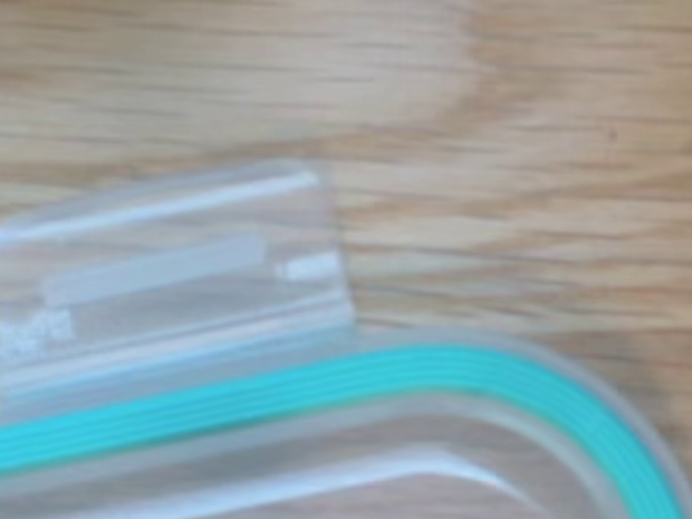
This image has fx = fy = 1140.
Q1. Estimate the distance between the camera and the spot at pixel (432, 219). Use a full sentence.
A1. The estimated depth of the spot at pixel (432, 219) from the camera is 161 mm.

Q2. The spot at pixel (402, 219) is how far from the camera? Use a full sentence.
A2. The camera sees the spot at pixel (402, 219) at a depth of 162 mm.

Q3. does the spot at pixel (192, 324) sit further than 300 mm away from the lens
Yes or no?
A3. no

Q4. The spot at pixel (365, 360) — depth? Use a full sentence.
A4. Measured from the camera, the spot at pixel (365, 360) is 158 mm away.

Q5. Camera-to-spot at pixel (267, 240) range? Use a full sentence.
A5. From the lens, the spot at pixel (267, 240) is about 163 mm away.

